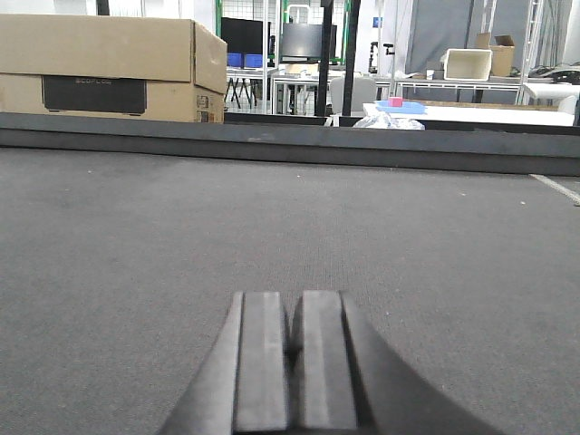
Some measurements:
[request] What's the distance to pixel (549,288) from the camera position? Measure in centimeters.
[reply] 48.4
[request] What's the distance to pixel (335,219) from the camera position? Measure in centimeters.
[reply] 66.3
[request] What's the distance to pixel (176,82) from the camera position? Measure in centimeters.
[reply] 99.1
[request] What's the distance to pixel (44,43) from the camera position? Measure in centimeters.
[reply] 99.3
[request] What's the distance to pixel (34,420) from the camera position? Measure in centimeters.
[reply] 30.0
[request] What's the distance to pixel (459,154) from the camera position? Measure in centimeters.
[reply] 94.3
